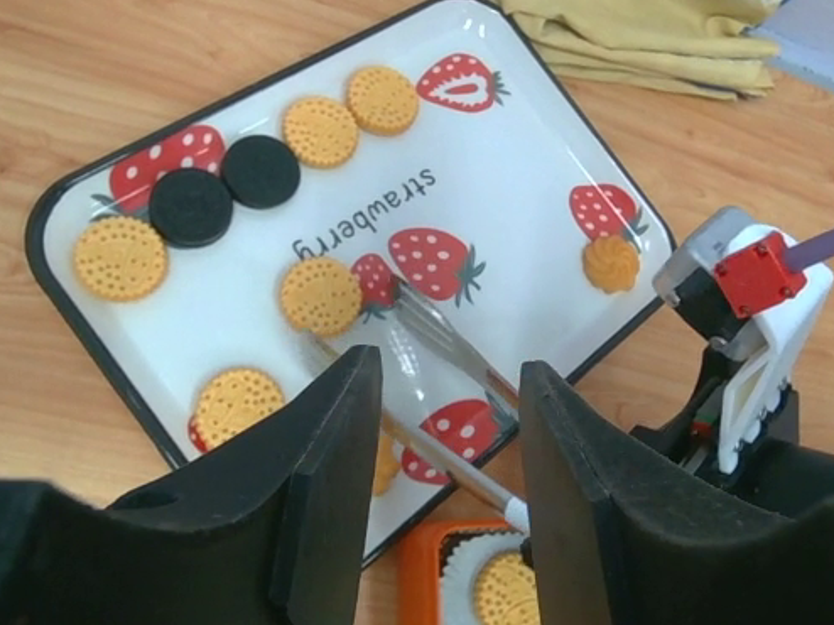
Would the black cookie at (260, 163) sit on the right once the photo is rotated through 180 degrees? yes
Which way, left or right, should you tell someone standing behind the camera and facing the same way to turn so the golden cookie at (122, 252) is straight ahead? left
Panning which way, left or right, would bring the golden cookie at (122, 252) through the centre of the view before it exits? left
